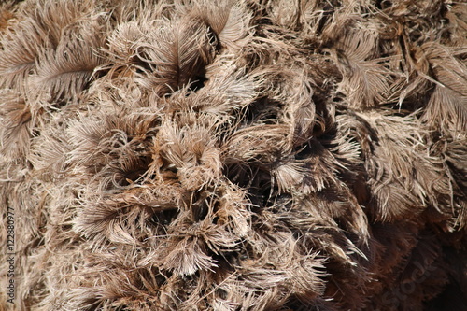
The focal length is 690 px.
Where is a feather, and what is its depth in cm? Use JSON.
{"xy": [176, 54], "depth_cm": 87.3}
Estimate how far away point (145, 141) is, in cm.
87.6
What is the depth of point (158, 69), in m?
0.884
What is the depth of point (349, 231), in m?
0.916
